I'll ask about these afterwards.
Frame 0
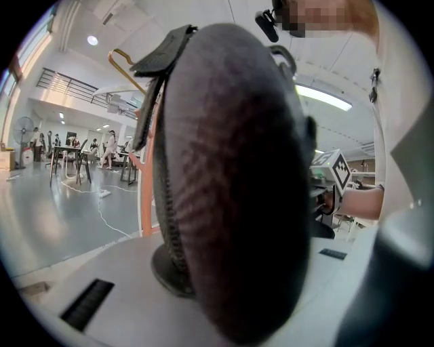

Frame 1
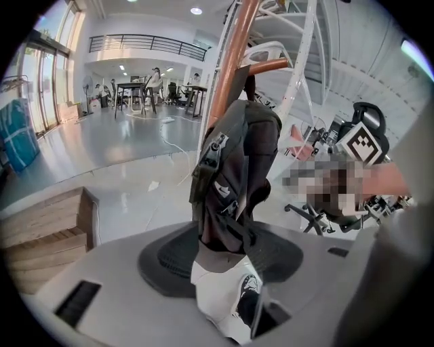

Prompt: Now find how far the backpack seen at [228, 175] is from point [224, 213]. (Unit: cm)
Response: 3.9 centimetres

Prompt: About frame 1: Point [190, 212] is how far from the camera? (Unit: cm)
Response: 77.0 centimetres

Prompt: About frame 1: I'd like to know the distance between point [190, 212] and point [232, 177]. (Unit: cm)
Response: 77.9 centimetres

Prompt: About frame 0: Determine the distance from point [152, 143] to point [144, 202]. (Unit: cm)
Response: 18.8 centimetres

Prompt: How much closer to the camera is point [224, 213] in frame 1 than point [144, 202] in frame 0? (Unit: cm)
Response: 17.8 centimetres

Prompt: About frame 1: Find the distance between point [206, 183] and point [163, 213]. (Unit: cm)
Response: 79.8 centimetres

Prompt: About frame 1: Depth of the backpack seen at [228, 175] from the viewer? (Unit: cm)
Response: 9.8 centimetres

